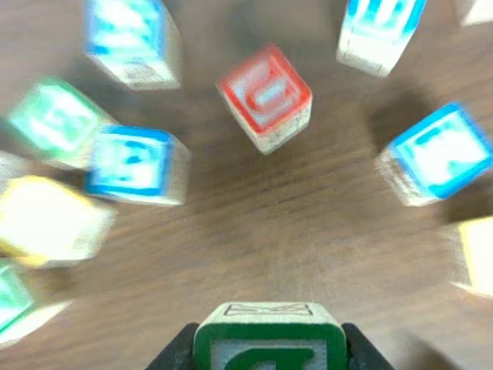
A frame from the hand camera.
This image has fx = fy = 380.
How wide do my fingers need to spread to hold the green-topped block seen at x=55, y=119 in centimetres? Format: JSON
Answer:
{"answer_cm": 3.4}
